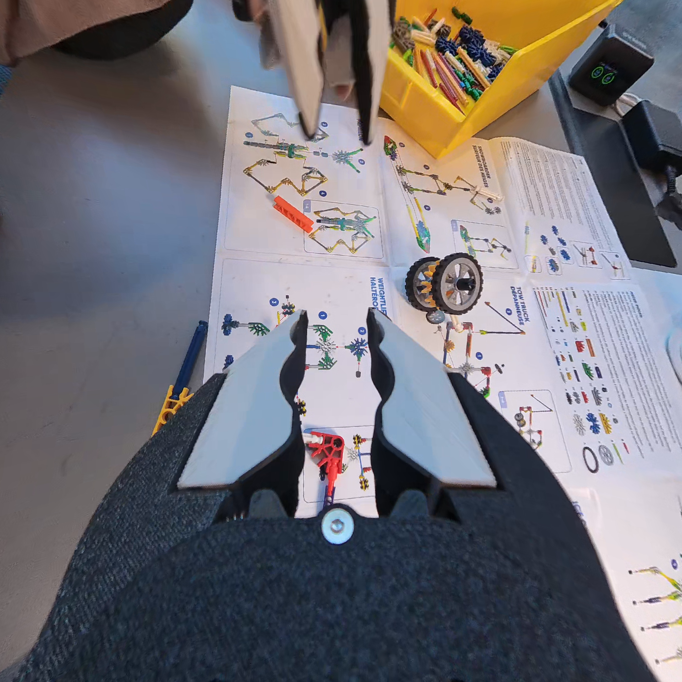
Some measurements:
the small red connector at (x=326, y=448)–the large unfolded instruction sheet at (x=302, y=280) distance (centimeters): 12.8
camera-to-small red connector at (x=326, y=448) distance (centimeters): 19.3
camera-to-yellow bin at (x=435, y=107) distance (centimeters): 26.3
